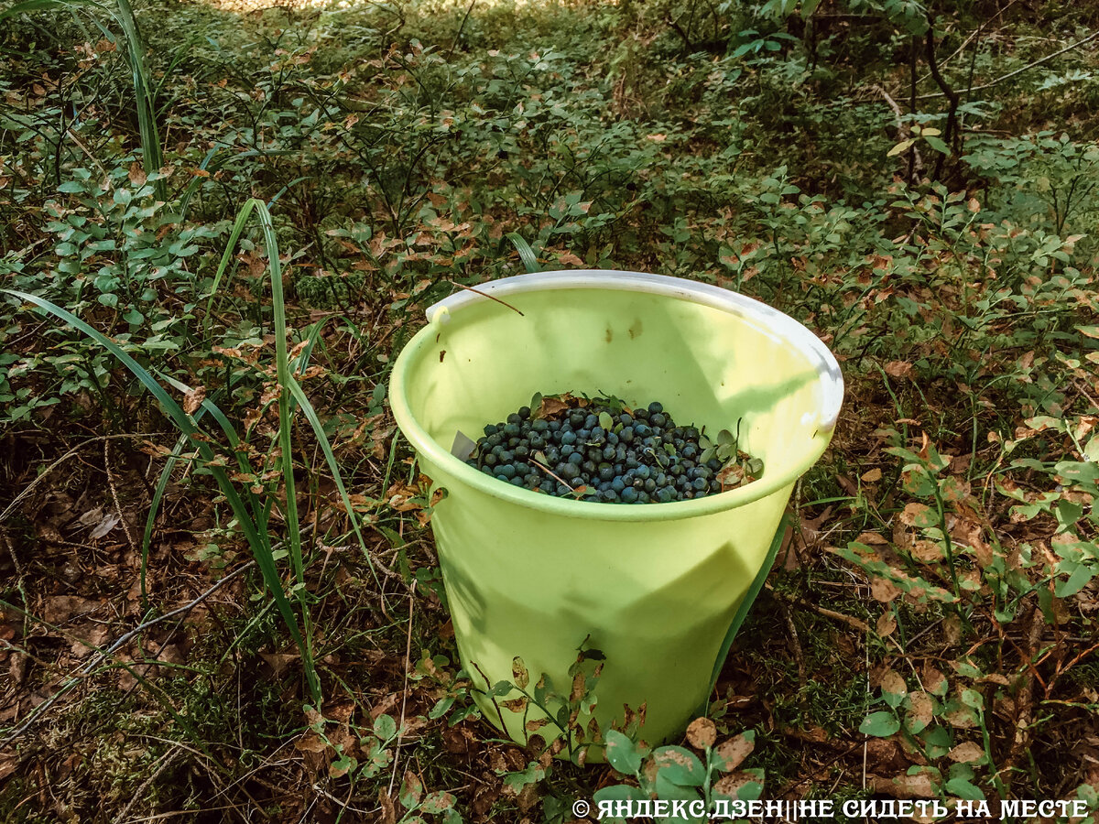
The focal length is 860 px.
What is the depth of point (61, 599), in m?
0.600
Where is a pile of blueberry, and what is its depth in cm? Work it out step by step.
Pixel: (598, 452)
Edges: (477, 444), (721, 463)
Size in the image = sqrt((721 - 477)^2 + (463 - 444)^2) = 245 px
True size ≈ 15.8 cm
Distance from the camera = focal length * true size / size in the image = 860 * 15.8 / 245 = 55.5 cm
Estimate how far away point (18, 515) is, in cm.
62.3
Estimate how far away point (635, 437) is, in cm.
56.7
